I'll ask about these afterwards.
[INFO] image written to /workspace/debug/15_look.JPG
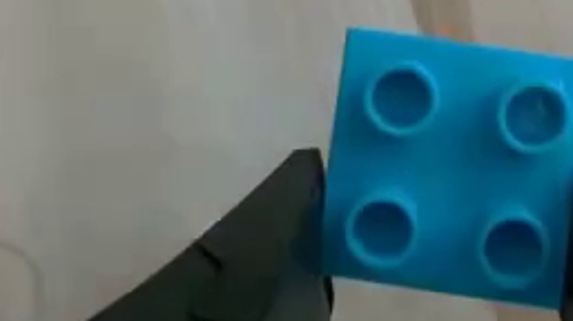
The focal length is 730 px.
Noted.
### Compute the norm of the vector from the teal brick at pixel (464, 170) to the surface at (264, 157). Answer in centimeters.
6.1 centimeters

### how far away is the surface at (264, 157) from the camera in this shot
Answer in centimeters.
14.5 centimeters

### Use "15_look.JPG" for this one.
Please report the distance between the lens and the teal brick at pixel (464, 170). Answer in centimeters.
9.0 centimeters

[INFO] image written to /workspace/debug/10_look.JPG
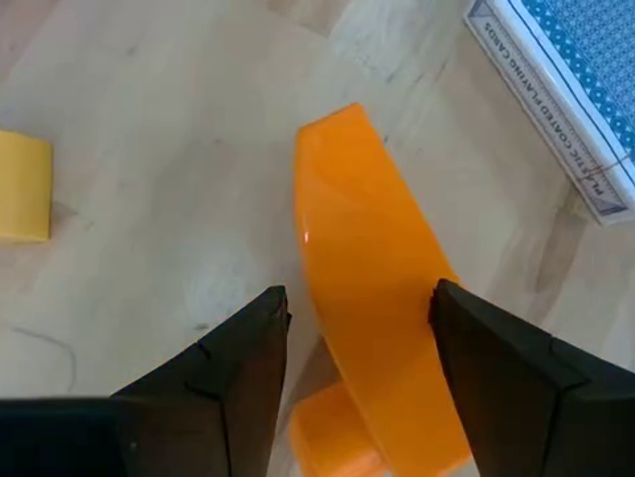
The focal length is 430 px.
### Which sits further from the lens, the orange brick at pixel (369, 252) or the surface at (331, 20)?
The surface at (331, 20)

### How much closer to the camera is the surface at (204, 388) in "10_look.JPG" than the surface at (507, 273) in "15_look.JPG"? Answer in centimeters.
3.0 centimeters

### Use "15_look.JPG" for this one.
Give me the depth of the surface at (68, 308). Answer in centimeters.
14.7 centimeters

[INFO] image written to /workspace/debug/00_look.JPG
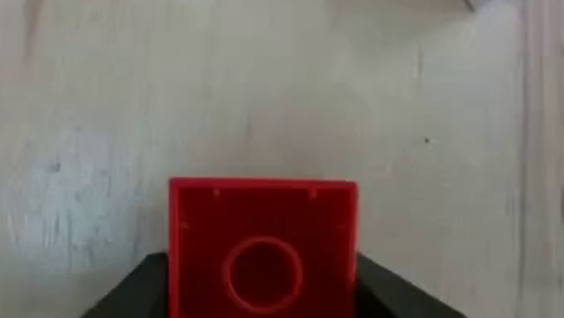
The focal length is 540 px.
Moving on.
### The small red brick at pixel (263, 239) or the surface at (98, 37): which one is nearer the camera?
The small red brick at pixel (263, 239)

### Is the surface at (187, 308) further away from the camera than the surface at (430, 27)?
No

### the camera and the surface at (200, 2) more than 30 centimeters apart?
No

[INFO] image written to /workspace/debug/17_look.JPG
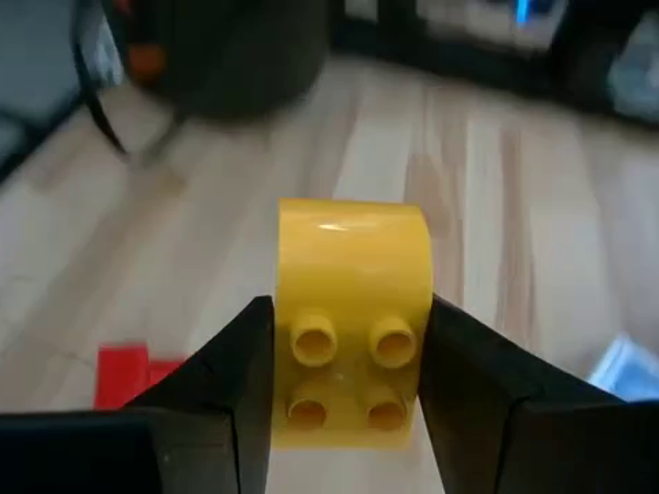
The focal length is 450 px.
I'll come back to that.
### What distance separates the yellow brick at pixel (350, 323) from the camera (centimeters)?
9.2 centimeters

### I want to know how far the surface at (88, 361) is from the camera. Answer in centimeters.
19.8 centimeters

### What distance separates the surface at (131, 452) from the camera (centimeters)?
3.4 centimeters

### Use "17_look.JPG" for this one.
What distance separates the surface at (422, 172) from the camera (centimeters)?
32.4 centimeters

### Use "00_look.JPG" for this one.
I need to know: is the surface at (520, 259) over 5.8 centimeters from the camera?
Yes

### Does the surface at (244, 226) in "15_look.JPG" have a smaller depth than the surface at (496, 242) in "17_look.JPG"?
Yes

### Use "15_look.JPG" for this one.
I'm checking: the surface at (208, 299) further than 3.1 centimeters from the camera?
Yes

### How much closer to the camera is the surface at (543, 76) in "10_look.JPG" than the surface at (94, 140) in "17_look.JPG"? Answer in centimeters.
15.5 centimeters

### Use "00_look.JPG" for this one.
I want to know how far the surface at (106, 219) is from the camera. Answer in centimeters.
10.9 centimeters

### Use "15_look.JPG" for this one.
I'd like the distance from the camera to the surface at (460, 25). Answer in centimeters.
14.3 centimeters

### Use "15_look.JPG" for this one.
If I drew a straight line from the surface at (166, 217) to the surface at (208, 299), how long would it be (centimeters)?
8.0 centimeters

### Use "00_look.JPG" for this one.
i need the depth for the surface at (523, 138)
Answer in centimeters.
12.7 centimeters

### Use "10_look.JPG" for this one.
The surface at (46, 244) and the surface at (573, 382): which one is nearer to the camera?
The surface at (573, 382)

